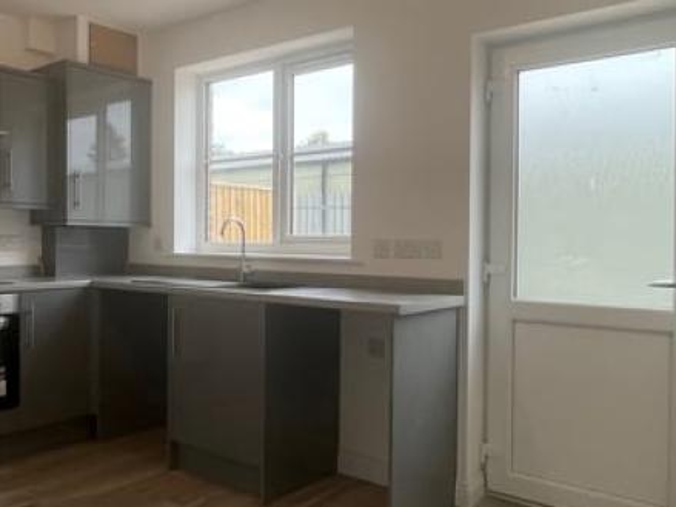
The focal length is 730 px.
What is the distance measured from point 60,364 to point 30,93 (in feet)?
4.69

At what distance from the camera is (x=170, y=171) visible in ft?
14.0

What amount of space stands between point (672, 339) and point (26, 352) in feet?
9.26

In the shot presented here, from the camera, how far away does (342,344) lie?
11.5ft

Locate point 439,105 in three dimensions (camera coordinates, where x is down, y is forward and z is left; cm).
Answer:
(-63, 317, -42)

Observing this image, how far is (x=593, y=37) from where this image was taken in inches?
116

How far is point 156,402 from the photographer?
4.10m

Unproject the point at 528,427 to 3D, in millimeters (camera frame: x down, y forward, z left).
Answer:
(723, 3143, -780)

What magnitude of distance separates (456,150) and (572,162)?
0.45m

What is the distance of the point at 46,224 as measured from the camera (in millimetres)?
3971

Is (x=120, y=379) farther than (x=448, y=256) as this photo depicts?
Yes

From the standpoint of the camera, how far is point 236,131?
4229 mm

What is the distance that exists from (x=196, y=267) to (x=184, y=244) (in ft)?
0.83

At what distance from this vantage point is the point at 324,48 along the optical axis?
3737 millimetres

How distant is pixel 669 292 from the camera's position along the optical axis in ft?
9.28

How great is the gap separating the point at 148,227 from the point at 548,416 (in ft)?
8.28

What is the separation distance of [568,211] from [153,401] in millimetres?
2448

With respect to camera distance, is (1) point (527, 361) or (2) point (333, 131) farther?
(2) point (333, 131)

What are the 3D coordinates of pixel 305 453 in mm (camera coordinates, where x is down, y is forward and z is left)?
(900, 3290, 154)

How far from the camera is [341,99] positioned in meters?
3.71

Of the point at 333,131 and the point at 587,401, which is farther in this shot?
the point at 333,131
